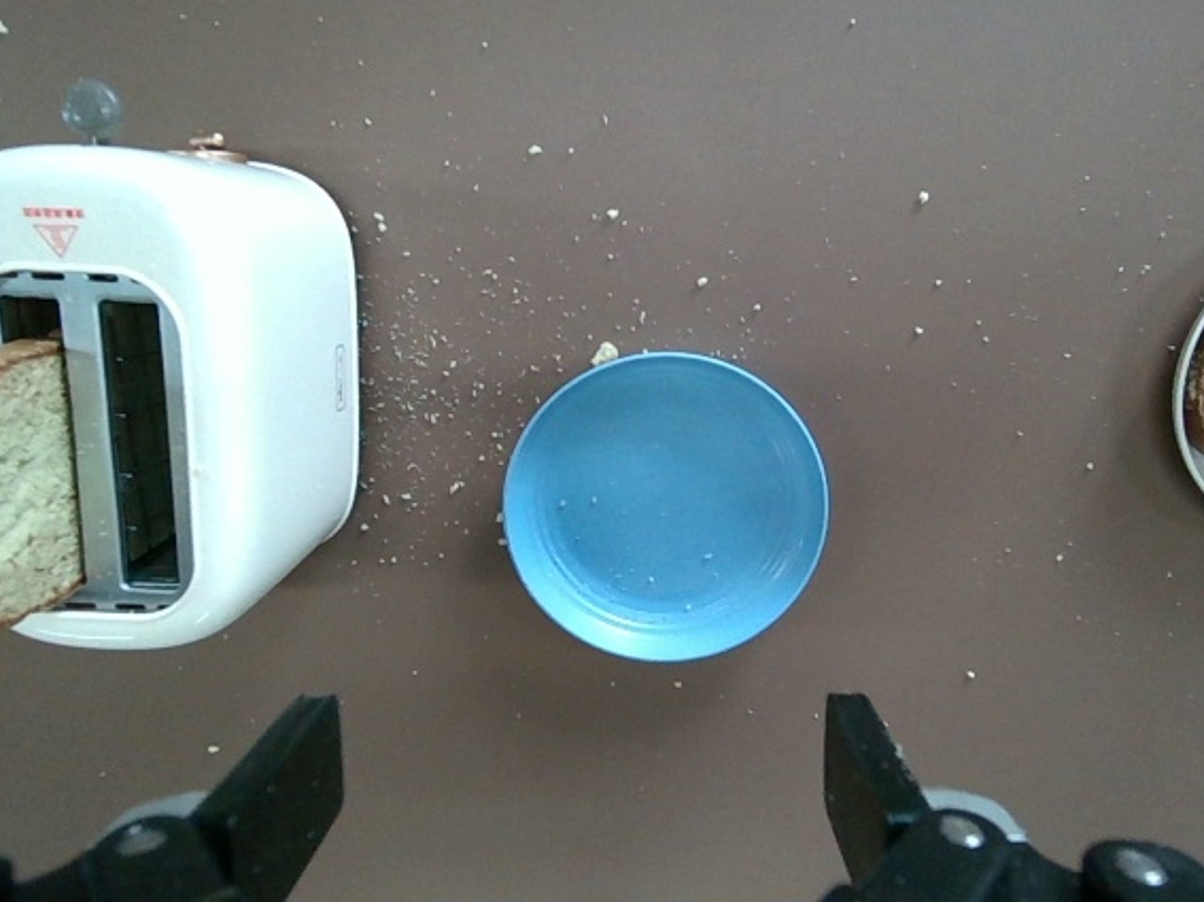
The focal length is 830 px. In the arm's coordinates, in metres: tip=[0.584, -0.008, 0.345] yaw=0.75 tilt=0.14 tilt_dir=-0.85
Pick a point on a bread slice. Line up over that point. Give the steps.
Bread slice: pixel (15, 493)
Going straight down, the gripper lands at: (621, 379)
Gap right in the image ≈ -0.240 m
Gap up in the image ≈ -0.007 m
Image right, in the arm's axes = (cos(yaw), sin(yaw)) = (cos(0.75), sin(0.75)) = (0.732, 0.682)
Image up, in the arm's axes = (-sin(yaw), cos(yaw)) = (-0.682, 0.732)
Move = gap right × image right + gap up × image up = -0.240 × (0.732, 0.682) + (-0.007) × (-0.682, 0.732) = (-0.171, -0.169) m
Target = tip + move = (0.584, -0.008) + (-0.171, -0.169) = (0.413, -0.177) m
Length of the move = √((-0.171)² + (-0.169)²) = 0.240 m
Already lined up (within 0.02 m)? 0.240 ≥ 0.02, so no
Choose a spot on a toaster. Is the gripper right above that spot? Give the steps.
Toaster: pixel (190, 276)
Going straight down, the gripper lands at: (621, 379)
Gap right in the image ≈ -0.172 m
Gap up in the image ≈ 0.075 m
Image right, in the arm's axes = (cos(yaw), sin(yaw)) = (cos(0.75), sin(0.75)) = (0.732, 0.682)
Image up, in the arm's axes = (-sin(yaw), cos(yaw)) = (-0.682, 0.732)
Move = gap right × image right + gap up × image up = -0.172 × (0.732, 0.682) + 0.075 × (-0.682, 0.732) = (-0.177, -0.062) m
Target = tip + move = (0.584, -0.008) + (-0.177, -0.062) = (0.407, -0.070) m
Length of the move = √((-0.177)² + (-0.062)²) = 0.188 m
Lined up (within 0.02 m)? 0.188 ≥ 0.02, so no
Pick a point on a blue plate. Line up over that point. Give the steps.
Blue plate: pixel (665, 489)
Going straight down, the gripper lands at: (621, 379)
Gap right in the image ≈ 0.025 m
Gap up in the image ≈ -0.073 m
Image right, in the arm's axes = (cos(yaw), sin(yaw)) = (cos(0.75), sin(0.75)) = (0.732, 0.682)
Image up, in the arm's axes = (-sin(yaw), cos(yaw)) = (-0.682, 0.732)
Move = gap right × image right + gap up × image up = 0.025 × (0.732, 0.682) + (-0.073) × (-0.682, 0.732) = (0.068, -0.036) m
Target = tip + move = (0.584, -0.008) + (0.068, -0.036) = (0.652, -0.044) m
Length of the move = √(0.068² + (-0.036)²) = 0.077 m
Already lined up (within 0.02 m)? 0.077 ≥ 0.02, so no
